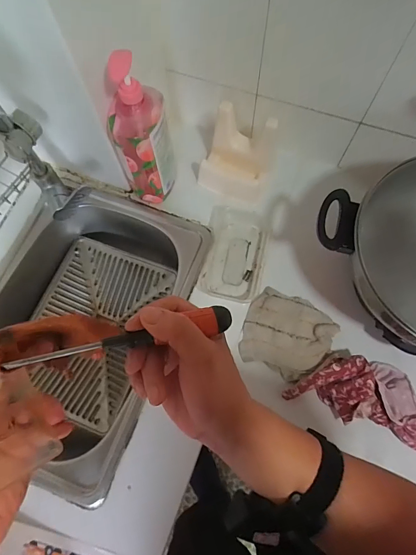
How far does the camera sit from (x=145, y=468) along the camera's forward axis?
55.7 cm

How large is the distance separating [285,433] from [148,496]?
371 mm

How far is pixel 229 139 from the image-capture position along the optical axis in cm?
66.2

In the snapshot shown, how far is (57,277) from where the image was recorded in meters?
0.77

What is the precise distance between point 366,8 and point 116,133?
40.3cm

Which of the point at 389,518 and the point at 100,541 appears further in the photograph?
the point at 100,541

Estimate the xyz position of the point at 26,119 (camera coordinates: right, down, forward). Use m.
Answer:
(-0.282, -0.245, 0.523)

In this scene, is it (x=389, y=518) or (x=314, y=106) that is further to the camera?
(x=314, y=106)

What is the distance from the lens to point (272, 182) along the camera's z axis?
0.69 m

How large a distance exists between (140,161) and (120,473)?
523 millimetres

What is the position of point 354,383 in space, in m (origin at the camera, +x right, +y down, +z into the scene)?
(0.241, 0.174, 0.553)

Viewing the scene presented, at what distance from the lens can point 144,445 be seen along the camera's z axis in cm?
56.6

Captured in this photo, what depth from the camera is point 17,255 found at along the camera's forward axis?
676mm

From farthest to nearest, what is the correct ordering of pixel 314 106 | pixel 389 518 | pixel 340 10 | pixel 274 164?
pixel 274 164
pixel 314 106
pixel 340 10
pixel 389 518

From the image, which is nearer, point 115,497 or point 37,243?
point 115,497

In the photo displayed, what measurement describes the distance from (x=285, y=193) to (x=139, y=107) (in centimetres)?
34.4

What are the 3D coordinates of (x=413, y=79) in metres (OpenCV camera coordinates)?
(0.308, -0.297, 0.504)

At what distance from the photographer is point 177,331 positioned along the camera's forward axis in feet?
0.91

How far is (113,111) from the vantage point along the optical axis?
0.54 m

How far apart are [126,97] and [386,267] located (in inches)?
22.31

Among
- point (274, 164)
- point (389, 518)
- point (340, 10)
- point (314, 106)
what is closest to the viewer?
point (389, 518)

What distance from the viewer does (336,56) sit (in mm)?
542

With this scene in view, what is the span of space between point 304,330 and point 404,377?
0.18 m
